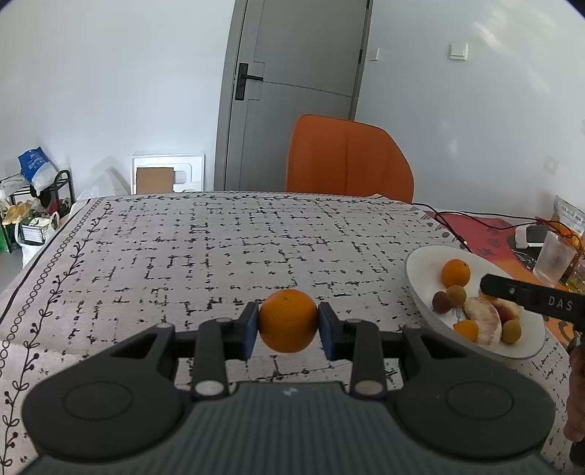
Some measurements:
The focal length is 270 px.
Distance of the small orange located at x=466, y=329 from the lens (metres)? around 0.223 metres
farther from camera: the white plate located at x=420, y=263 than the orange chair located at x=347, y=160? no
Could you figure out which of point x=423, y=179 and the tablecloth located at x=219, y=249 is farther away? point x=423, y=179
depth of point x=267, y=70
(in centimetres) around 138.6 centimetres
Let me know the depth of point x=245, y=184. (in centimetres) around 171.9 centimetres
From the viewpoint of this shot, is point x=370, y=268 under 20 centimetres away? no
